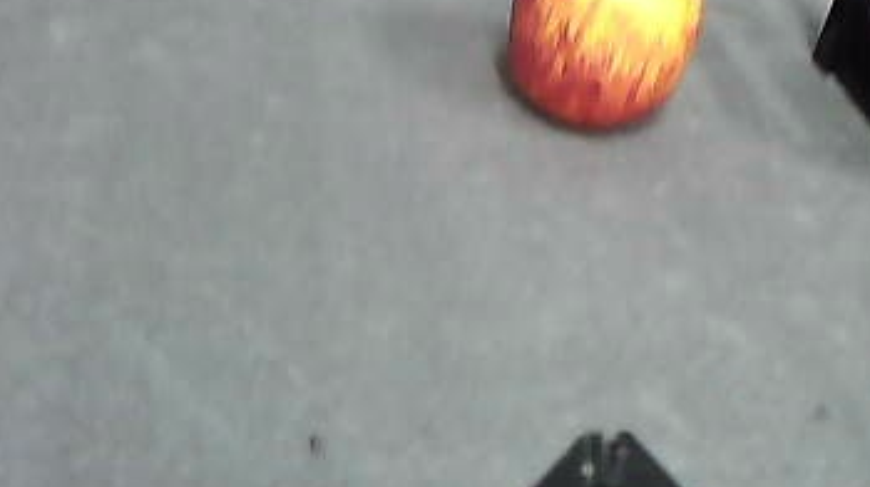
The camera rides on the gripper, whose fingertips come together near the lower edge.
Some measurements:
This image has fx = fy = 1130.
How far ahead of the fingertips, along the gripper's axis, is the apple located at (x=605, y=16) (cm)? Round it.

Around 28 cm

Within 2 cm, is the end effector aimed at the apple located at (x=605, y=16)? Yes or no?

Yes

